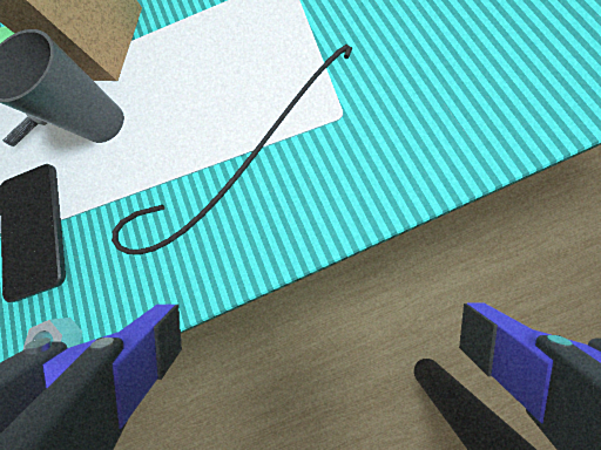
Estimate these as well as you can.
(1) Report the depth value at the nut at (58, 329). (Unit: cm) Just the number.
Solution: 25.2
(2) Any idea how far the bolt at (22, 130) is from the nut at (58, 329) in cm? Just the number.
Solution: 24.3
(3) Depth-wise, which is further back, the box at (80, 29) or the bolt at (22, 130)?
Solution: bolt
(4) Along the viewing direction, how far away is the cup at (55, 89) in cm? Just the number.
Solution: 23.7
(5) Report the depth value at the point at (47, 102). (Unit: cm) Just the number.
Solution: 23.9
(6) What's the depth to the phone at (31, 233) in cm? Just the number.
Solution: 29.2
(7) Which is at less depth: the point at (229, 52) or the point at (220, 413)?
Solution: point at (229, 52)
